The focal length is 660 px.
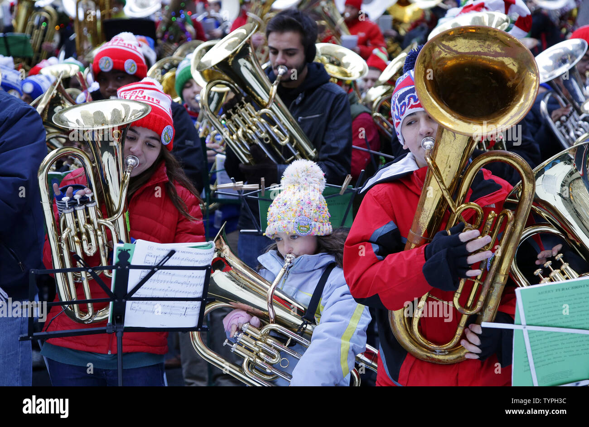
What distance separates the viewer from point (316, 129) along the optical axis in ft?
13.9

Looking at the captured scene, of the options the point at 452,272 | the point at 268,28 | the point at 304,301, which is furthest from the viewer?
the point at 268,28

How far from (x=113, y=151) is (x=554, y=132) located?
3.07m

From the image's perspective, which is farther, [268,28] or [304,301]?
[268,28]

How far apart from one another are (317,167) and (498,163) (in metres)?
0.88

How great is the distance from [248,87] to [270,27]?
0.50 metres

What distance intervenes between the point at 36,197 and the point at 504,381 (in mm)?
2168

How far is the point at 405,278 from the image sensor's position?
2213 millimetres

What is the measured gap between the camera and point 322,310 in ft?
10.1

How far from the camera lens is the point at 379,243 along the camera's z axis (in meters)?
2.38

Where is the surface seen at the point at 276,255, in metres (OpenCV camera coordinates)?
(-0.09, 0.21, 3.33)

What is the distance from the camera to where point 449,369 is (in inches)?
95.6

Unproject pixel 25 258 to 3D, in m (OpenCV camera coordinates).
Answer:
(-1.20, 0.20, 2.95)

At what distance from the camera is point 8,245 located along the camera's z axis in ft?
9.62

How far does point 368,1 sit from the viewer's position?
10070mm

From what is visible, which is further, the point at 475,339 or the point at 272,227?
the point at 272,227

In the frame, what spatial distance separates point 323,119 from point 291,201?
1.16m

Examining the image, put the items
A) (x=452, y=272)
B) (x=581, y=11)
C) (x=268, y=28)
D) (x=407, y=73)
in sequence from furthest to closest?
(x=581, y=11), (x=268, y=28), (x=407, y=73), (x=452, y=272)

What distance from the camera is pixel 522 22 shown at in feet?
16.2

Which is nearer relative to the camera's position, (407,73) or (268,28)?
(407,73)

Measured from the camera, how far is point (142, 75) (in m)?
4.71

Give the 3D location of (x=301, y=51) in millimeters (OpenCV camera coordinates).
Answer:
(46, -1066, 4336)

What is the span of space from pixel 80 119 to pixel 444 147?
5.17 ft
